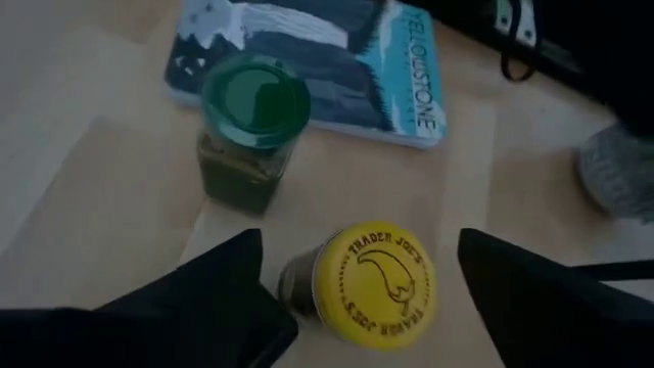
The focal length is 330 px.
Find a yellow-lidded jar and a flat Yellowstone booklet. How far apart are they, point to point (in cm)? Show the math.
Yellow-lidded jar: at (373, 286), depth ≈ 12.3 cm
Flat Yellowstone booklet: at (318, 56), depth ≈ 27.4 cm
Difference across the image ≈ 14.6 cm
Depth difference = 27.4 - 12.3 = 15.1 cm
Straight-line distance = √(difference across the image² + depth difference²) = √(14.6² + 15.1²) = 21.0 cm
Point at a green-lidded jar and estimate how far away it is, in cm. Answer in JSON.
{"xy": [253, 129], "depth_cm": 13.1}
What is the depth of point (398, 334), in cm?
12.1
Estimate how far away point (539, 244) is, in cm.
29.0
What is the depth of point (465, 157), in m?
0.30
